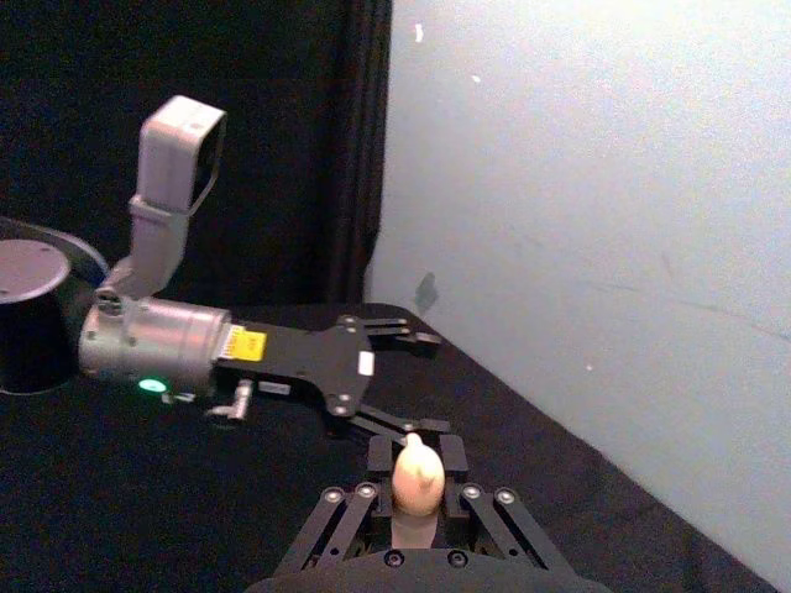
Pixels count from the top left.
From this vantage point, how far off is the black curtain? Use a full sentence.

Judging by eye, the black curtain is 0.888 metres from the camera.

